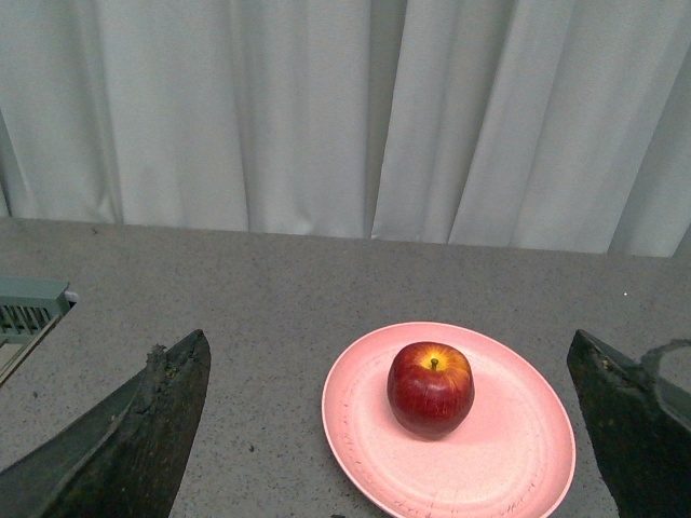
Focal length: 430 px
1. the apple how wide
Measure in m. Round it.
0.07 m
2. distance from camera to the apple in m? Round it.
0.35 m
